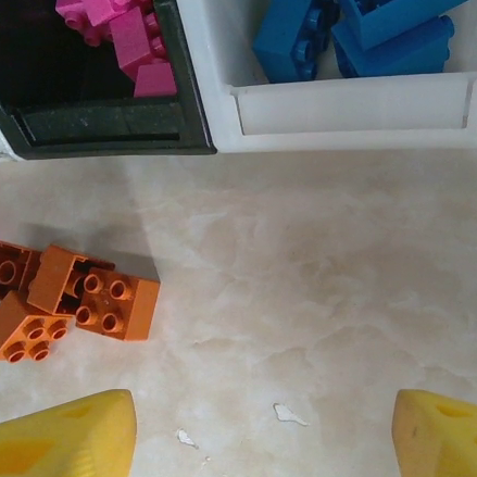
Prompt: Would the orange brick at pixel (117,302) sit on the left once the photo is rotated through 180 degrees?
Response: no

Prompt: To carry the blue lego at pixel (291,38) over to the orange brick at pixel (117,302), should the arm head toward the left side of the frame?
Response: yes

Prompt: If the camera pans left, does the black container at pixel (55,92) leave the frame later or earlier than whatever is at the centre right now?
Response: later

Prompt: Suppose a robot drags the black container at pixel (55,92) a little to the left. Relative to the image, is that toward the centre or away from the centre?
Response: away from the centre

